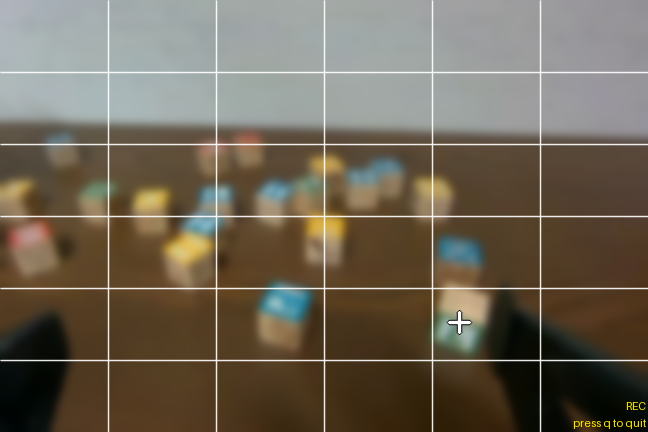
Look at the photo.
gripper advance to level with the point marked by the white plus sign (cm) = 14.6
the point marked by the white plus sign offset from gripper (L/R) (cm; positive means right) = +12.0
